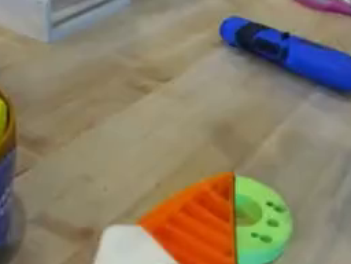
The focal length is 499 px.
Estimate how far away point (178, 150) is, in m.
0.47
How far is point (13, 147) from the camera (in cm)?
29.5
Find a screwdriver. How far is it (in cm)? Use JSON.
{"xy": [298, 54], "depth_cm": 62.3}
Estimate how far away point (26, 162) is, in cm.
41.7
